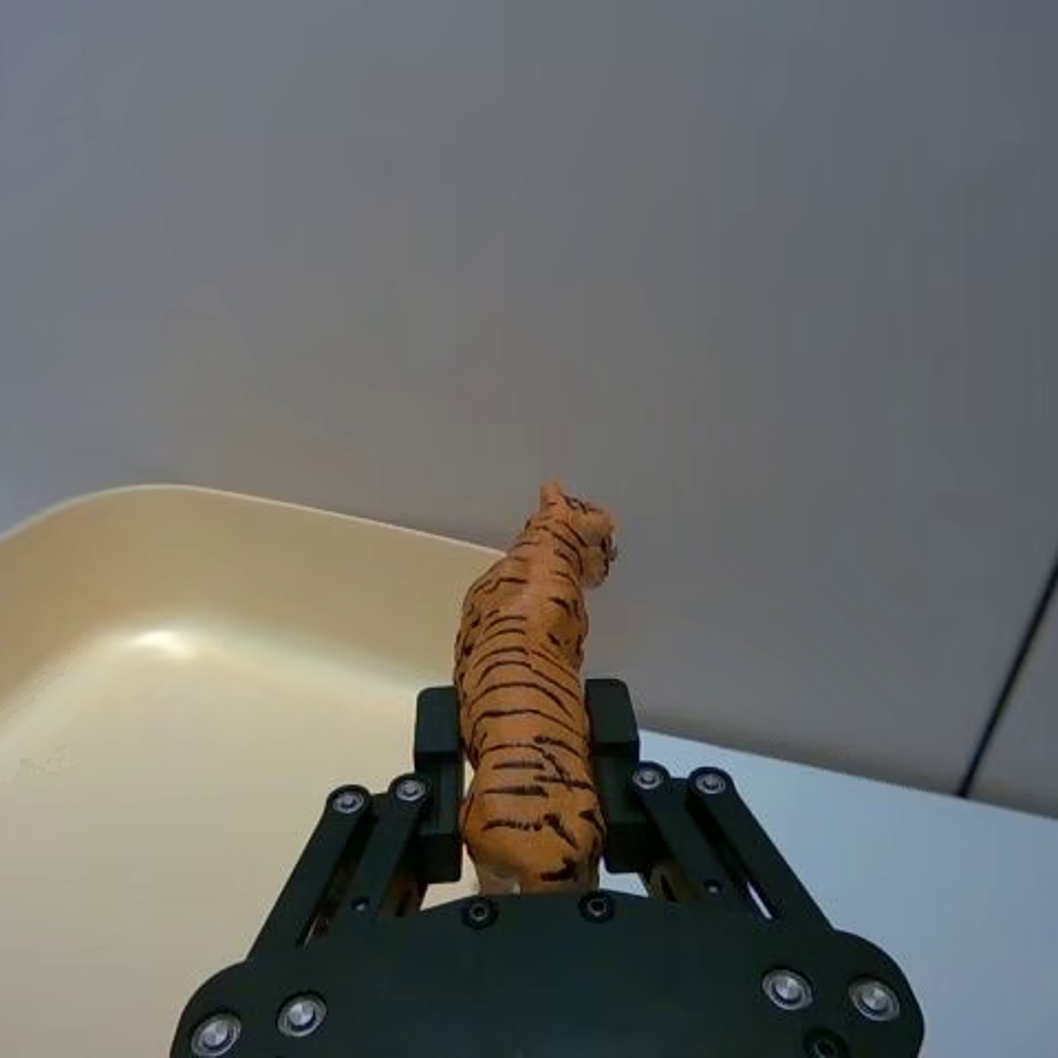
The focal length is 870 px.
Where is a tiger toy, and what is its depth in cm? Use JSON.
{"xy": [532, 821], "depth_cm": 14.2}
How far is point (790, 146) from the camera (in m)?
0.27
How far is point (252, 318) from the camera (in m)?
0.35
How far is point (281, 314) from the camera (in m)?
0.35
